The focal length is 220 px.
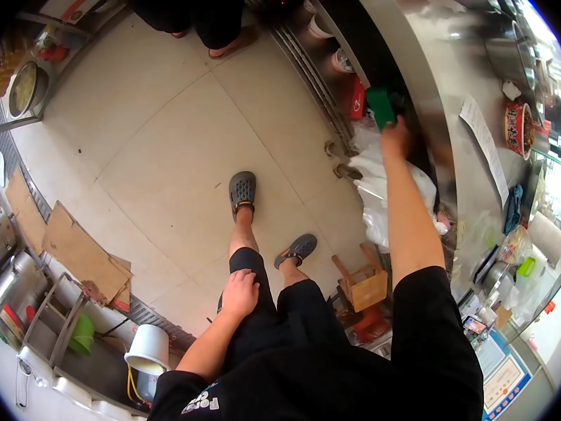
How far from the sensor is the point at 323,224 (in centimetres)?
118.0

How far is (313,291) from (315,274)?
1.917 feet

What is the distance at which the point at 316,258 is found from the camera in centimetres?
126.5

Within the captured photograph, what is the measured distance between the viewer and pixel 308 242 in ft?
3.826

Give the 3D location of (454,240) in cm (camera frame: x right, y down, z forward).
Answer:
(39.2, 6.4, 36.8)

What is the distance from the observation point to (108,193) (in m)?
0.851

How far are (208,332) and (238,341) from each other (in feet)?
0.252

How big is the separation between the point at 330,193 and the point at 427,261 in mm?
860

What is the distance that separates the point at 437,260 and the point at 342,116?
26.24 inches

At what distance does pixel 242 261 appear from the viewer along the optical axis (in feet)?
2.270

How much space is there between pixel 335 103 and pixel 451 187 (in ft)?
1.877

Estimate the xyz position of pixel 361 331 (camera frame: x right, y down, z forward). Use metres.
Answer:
(0.599, 0.878, 1.332)

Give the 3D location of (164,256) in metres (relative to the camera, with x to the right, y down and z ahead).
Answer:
(-0.651, 0.256, 1.075)

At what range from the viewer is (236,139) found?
91.1 cm

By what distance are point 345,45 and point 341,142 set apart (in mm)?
431

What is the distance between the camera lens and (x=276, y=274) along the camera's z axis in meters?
1.189

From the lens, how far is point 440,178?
1.073ft

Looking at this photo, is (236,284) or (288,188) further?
(288,188)

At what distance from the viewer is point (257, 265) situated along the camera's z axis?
2.273ft
